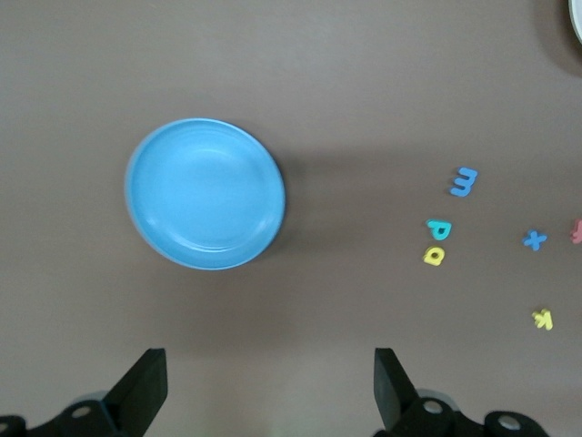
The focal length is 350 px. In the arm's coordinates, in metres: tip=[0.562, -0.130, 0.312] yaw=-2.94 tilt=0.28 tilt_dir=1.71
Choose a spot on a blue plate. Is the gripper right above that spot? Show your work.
Blue plate: pixel (205, 190)
Going straight down, the gripper lands at: (289, 182)
Offset right in the image ≈ -0.109 m
Offset up in the image ≈ -0.008 m
Image right, in the arm's axes = (cos(yaw), sin(yaw)) = (cos(-2.94), sin(-2.94)) = (-0.980, -0.200)
Image up, in the arm's axes = (-sin(yaw), cos(yaw)) = (0.200, -0.980)
Move = offset right * image right + offset up * image up = -0.109 * (-0.980, -0.200) + (-0.008) * (0.200, -0.980) = (0.105, 0.030) m
New position = tip + move = (0.562, -0.130) + (0.105, 0.030) = (0.667, -0.100) m
Distance to move = sqrt(0.105^2 + 0.030^2) = 0.109 m
Lined up (within 0.02 m)? 0.109 >= 0.02, so no
